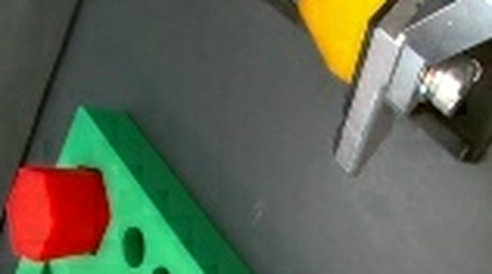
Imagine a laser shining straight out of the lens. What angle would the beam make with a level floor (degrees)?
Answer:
61 degrees
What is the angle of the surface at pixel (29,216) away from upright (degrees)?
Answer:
89 degrees
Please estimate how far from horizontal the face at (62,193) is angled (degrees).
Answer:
87 degrees
